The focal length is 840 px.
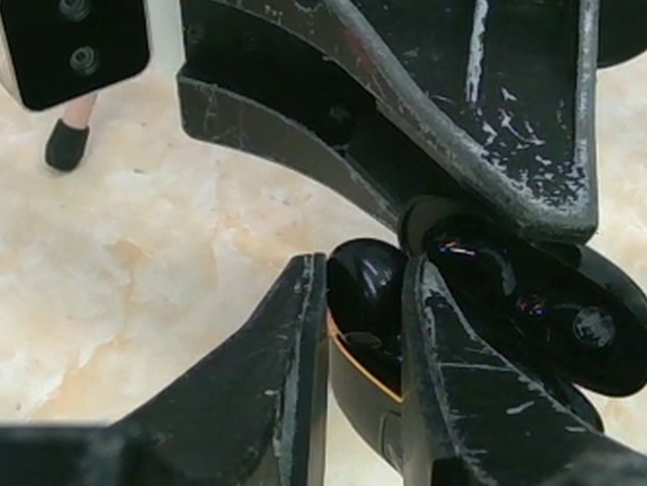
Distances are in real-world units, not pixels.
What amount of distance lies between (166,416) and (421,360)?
0.032 meters

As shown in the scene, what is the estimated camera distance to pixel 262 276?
427 mm

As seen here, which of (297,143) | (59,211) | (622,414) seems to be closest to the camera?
(297,143)

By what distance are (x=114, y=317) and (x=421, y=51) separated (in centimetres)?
27.2

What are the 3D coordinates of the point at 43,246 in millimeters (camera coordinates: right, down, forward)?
(-140, 1, 430)

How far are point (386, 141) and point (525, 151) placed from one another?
0.047 metres

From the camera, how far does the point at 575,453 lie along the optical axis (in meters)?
0.072

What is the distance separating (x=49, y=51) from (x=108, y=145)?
0.254m

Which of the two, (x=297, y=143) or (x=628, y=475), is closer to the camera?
(x=628, y=475)

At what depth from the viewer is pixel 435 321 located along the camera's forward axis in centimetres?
11.3

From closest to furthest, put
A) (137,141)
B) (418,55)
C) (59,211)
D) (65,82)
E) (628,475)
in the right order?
(628,475), (418,55), (65,82), (59,211), (137,141)

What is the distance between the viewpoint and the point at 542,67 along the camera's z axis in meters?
0.170

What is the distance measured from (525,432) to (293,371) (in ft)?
0.093

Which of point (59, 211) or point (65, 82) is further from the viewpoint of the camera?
point (59, 211)

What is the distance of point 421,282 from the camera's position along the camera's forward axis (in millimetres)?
131

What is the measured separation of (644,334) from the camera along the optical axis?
0.470ft

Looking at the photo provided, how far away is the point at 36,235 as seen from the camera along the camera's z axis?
435mm

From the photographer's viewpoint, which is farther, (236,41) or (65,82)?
(65,82)

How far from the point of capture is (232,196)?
460mm

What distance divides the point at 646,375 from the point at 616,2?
0.167 metres

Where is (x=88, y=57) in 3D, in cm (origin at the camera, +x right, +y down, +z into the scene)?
(-6.6, -5.3, 23.8)

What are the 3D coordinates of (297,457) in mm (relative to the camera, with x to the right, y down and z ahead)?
(-2, 21, 85)

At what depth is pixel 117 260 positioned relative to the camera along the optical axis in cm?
42.8
